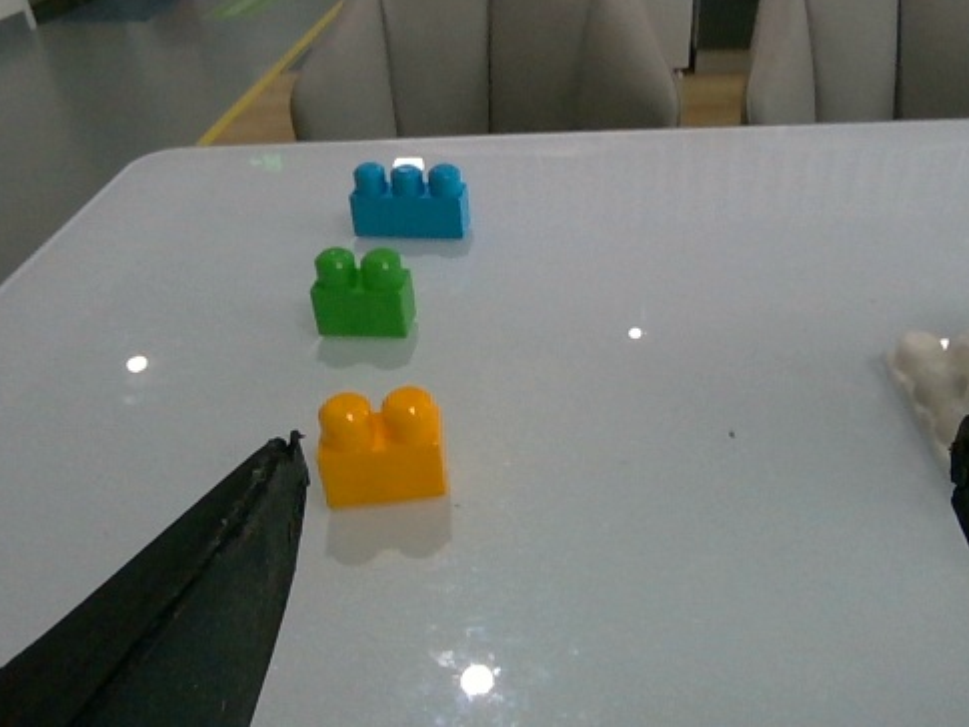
What's the minimum gripper opening that fits around the blue brick located at (411,207)?
Answer: 59 millimetres
longest dimension the blue brick located at (411,207)
Answer: 98 millimetres
